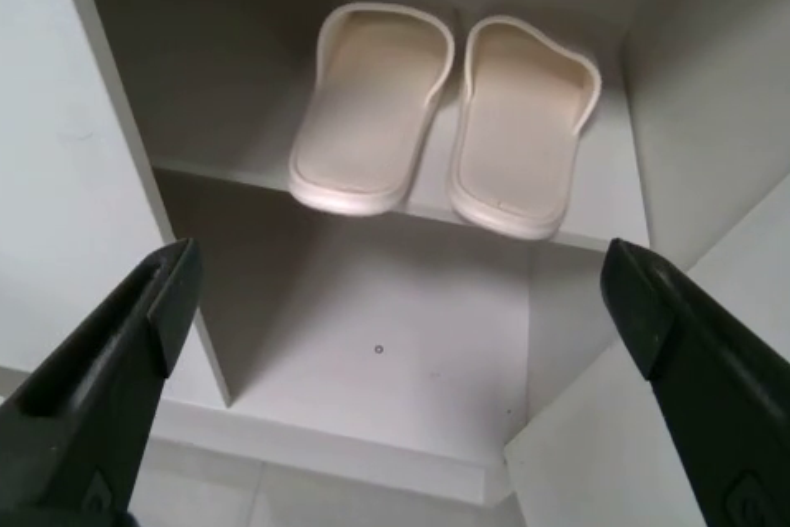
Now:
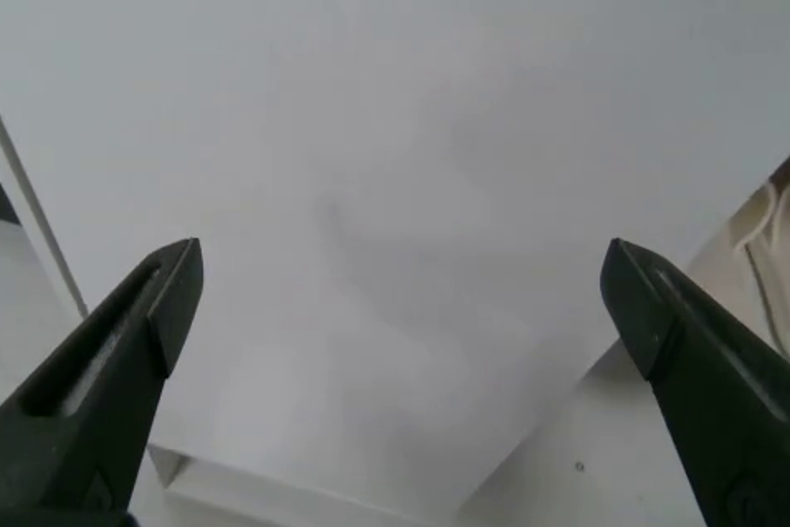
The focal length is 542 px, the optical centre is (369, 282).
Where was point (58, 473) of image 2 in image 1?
on the gripper
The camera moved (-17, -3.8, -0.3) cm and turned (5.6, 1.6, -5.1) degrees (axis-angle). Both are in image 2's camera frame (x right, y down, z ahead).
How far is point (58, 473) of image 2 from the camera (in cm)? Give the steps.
Same point in image 1: it moves with the camera, so can't triangulate
Depth ≈ 6.6 cm
